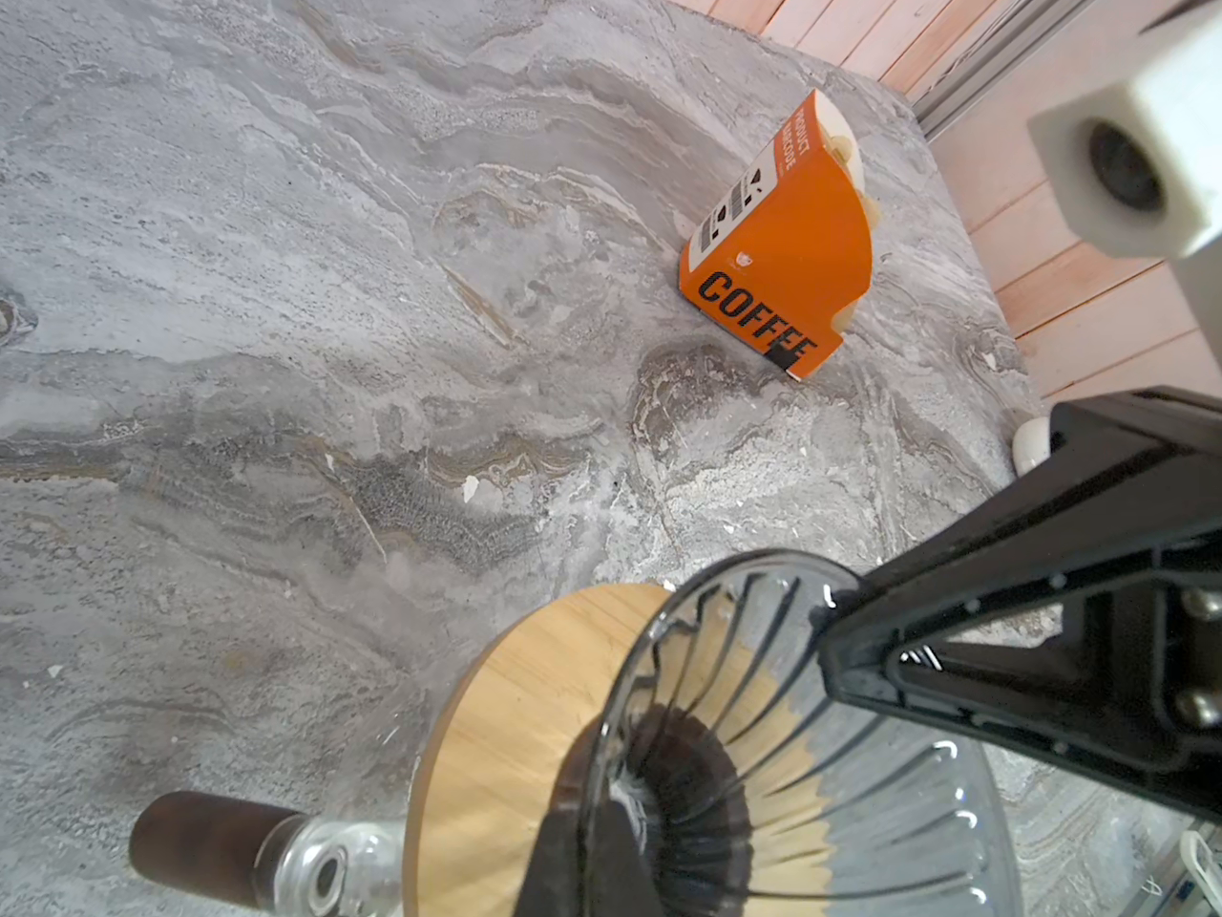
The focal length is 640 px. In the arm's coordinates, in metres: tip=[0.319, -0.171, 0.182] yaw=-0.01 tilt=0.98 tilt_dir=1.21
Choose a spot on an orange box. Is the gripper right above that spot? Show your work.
Orange box: at (776, 252)
Going straight down, the gripper lands at: (457, 831)
Gap right in the image: about 0.190 m
Gap up in the image: about 0.276 m
Image right, in the arm's axes = (cos(yaw), sin(yaw)) = (cos(-0.01), sin(-0.01)) = (1.000, -0.010)
Image up, in the arm's axes = (-sin(yaw), cos(yaw)) = (0.010, 1.000)
Move = gap right * image right + gap up * image up = 0.190 * (1.000, -0.010) + 0.276 * (0.010, 1.000) = (0.193, 0.274) m
New position = tip + move = (0.319, -0.171) + (0.193, 0.274) = (0.512, 0.103) m
Length of the move = sqrt(0.193^2 + 0.274^2) = 0.335 m
Lined up (within 0.02 m)? 0.335 >= 0.02, so no
